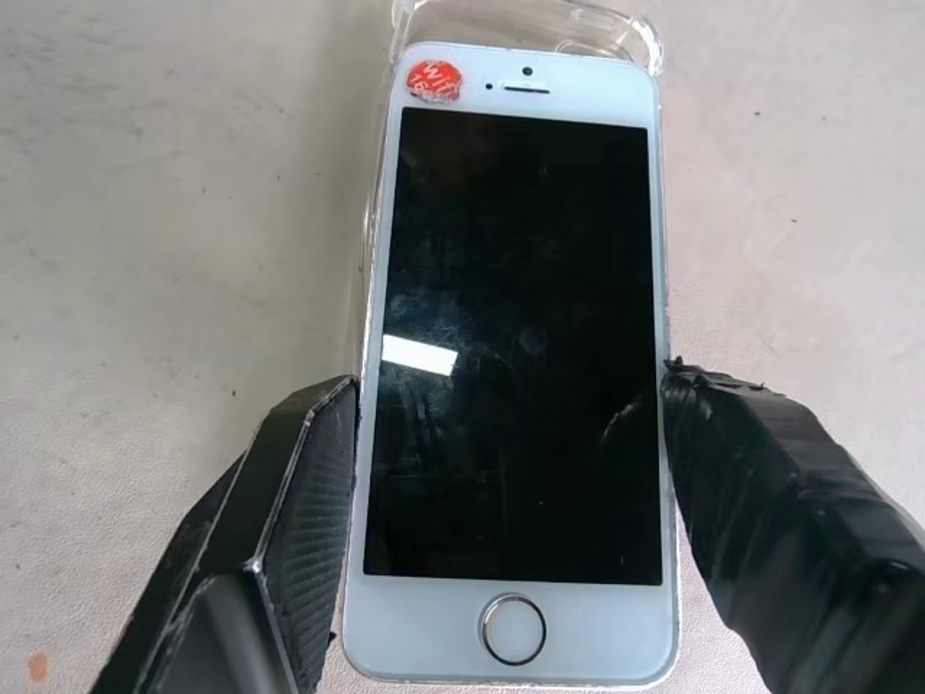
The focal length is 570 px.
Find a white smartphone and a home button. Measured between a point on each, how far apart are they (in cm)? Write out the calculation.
White smartphone: pixel (512, 557), depth ~ 9.6 cm
Home button: pixel (512, 628), depth ~ 9.3 cm
Difference in the image plane ~ 1.1 cm
Depth difference = 9.6 - 9.3 = 0.3 cm
Straight-line distance = sqrt(difference in the image plane**2 + depth difference**2) = sqrt(1.1**2 + 0.3**2) = 1.1 cm
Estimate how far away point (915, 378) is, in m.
0.14
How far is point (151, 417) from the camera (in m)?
0.11
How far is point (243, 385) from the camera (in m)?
0.11
